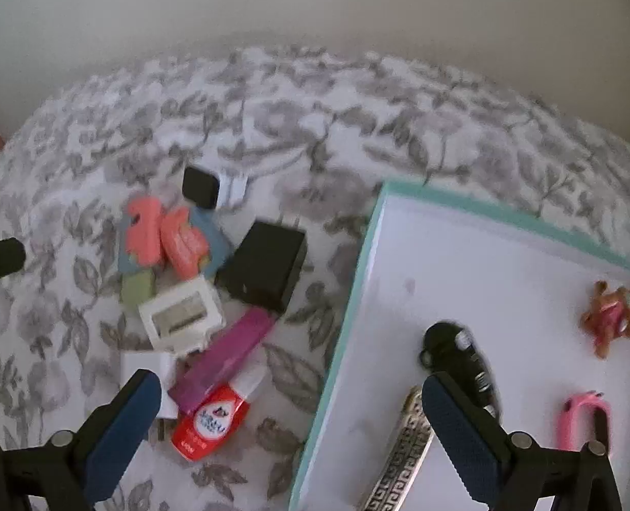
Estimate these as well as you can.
How far is the black smartwatch @ 201,187 from where the picture was taken in centimetres? No need to be exact. Number only. 23
How far is the black charger @ 263,265 from where the picture was taken in centimetres? No need to be exact. Number only. 19
How far is the purple tube @ 226,360 from where the picture was taken in centimetres? No need to be exact. Number only. 17
How far is the red-and-white bottle @ 215,414 from where the picture was taken in centimetres? No need to be exact. Number only. 16
How far is the teal-rimmed tray @ 358,288 from where the picture was taken in centimetres? No need to be exact. Number only. 18
How far is the patterned metal clip @ 399,460 from where the picture was taken in centimetres? No need to be exact. Number only. 14
